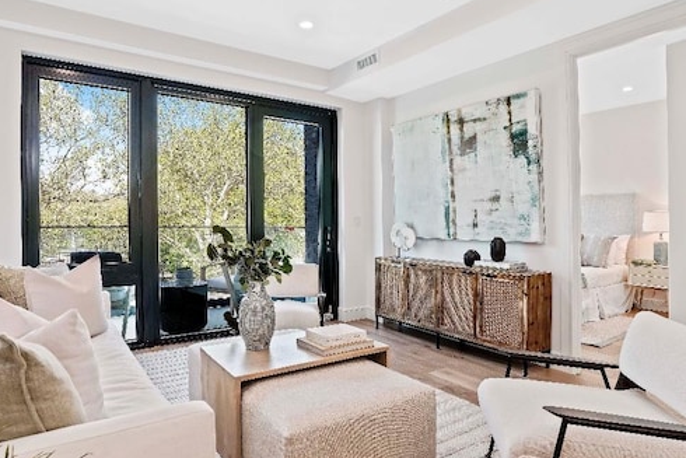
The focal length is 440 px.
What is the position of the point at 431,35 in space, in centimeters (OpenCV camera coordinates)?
(72, -157, 358)

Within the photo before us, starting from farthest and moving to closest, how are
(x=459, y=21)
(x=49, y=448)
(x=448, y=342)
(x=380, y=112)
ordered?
(x=380, y=112)
(x=448, y=342)
(x=459, y=21)
(x=49, y=448)

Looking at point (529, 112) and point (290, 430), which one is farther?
point (529, 112)

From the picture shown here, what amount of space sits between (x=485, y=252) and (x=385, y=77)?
1.93m

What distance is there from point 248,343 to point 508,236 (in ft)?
8.22

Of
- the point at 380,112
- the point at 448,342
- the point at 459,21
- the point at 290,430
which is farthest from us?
the point at 380,112

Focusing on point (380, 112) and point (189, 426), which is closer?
point (189, 426)

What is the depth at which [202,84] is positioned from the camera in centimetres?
411

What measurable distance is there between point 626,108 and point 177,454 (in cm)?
690

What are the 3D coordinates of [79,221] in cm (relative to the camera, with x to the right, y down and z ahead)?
(-220, -6, 361)

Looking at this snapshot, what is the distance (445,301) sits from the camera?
4001 millimetres

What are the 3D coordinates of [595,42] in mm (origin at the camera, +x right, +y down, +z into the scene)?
(1854, -1373, 3293)

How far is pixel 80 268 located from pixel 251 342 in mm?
1236

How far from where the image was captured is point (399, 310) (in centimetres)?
448

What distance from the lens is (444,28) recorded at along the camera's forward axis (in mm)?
3469

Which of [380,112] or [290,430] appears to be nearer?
[290,430]

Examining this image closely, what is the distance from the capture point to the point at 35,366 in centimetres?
106

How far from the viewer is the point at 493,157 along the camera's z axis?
397cm

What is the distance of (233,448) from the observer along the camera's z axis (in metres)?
2.01

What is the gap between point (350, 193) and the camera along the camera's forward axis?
5155mm

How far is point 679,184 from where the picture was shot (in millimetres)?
3217

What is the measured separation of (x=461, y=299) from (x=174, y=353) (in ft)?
8.20

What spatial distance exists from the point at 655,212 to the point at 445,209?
125 inches
